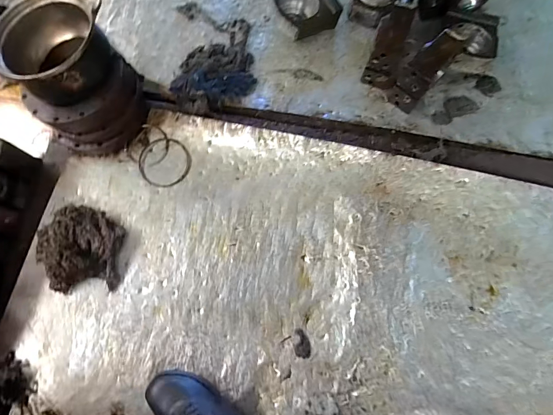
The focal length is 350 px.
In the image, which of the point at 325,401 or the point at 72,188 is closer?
the point at 325,401

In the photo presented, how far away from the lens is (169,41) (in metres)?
0.982

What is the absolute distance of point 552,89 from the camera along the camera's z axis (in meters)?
0.946

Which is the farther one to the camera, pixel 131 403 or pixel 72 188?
pixel 72 188

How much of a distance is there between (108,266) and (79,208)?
0.505ft

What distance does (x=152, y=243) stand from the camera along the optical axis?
0.831 meters

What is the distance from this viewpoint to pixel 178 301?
80.4 cm

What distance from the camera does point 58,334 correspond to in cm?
75.8

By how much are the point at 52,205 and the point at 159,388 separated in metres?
0.493

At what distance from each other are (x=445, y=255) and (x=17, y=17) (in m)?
1.070

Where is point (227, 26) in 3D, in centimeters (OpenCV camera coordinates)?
(-14.9, -54.0, 101.8)

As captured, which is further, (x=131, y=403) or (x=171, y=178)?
(x=171, y=178)

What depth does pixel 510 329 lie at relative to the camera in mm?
799

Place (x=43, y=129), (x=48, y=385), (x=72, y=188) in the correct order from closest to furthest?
(x=48, y=385) < (x=72, y=188) < (x=43, y=129)

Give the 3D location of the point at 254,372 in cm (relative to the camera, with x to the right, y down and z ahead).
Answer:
(-5.1, 35.3, 76.7)

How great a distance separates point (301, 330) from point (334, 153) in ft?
1.378

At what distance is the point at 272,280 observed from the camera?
82.7cm

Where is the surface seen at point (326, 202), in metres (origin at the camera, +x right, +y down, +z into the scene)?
(0.117, -0.013, 0.861)

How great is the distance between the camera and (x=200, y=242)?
84.0 centimetres

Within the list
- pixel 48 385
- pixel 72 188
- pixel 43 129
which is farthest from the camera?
pixel 43 129

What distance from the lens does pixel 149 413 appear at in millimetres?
729

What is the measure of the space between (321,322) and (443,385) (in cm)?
27.4

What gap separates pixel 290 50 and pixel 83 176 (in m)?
0.654
